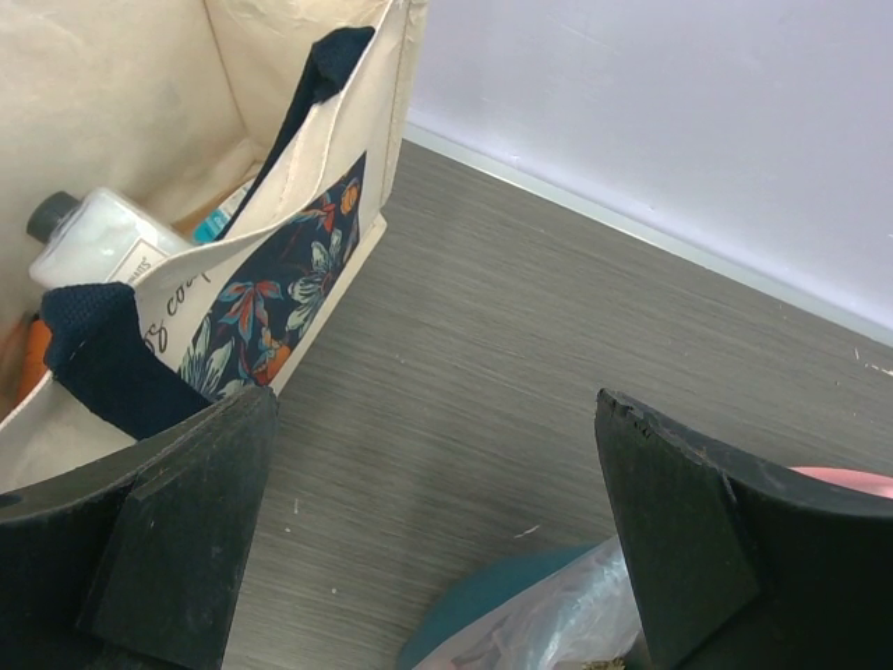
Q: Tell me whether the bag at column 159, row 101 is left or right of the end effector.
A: left
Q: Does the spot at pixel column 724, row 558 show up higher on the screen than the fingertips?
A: no
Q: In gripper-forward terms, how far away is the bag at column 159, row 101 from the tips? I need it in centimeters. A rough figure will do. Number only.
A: 27
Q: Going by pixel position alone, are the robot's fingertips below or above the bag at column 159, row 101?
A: below
